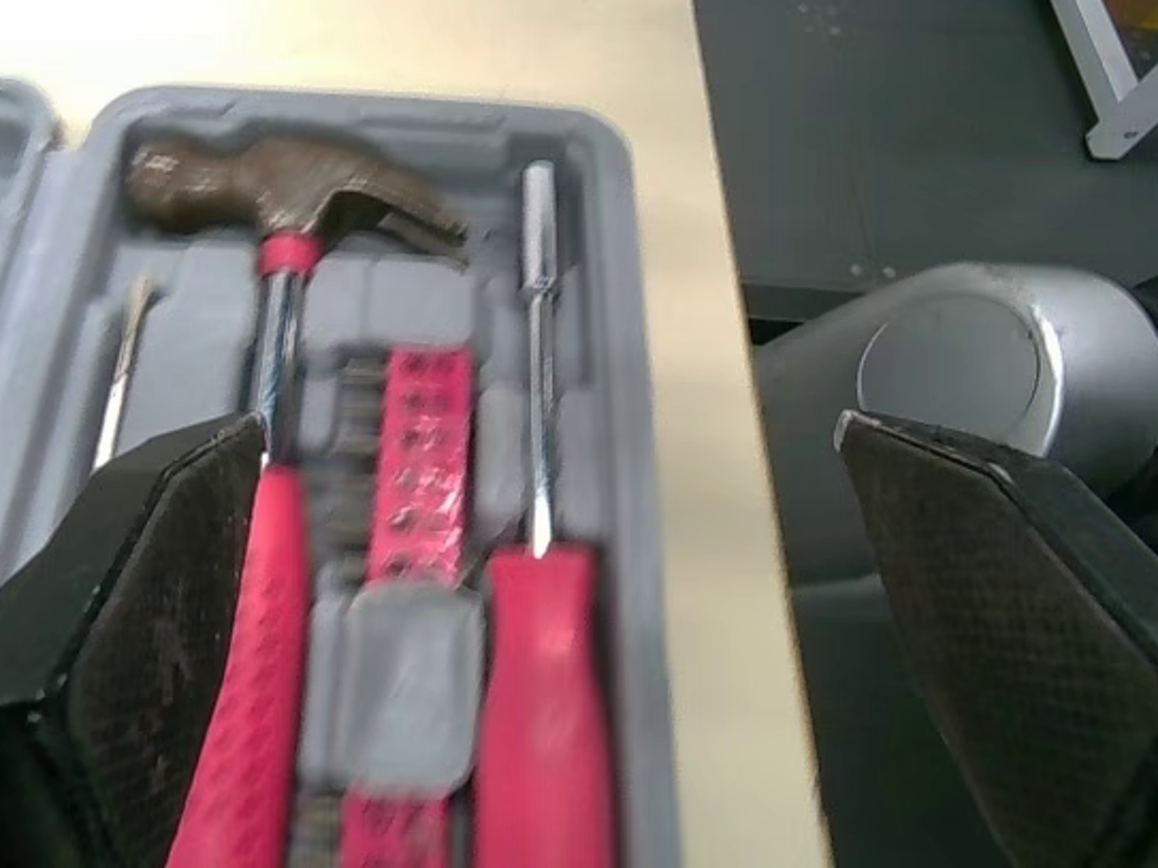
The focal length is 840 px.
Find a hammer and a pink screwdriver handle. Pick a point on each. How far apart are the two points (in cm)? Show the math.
Hammer: pixel (312, 190), depth: about 17.9 cm
Pink screwdriver handle: pixel (544, 770), depth: about 13.3 cm
Difference in the image plane: about 11.2 cm
Depth difference = 17.9 - 13.3 = 4.6 cm
Total distance = sqrt(difference in the image plane^2 + depth difference^2) = sqrt(11.2^2 + 4.6^2) = 12.1 cm
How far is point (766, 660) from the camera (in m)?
0.160
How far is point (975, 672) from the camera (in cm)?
7.4
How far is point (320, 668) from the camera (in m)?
0.140
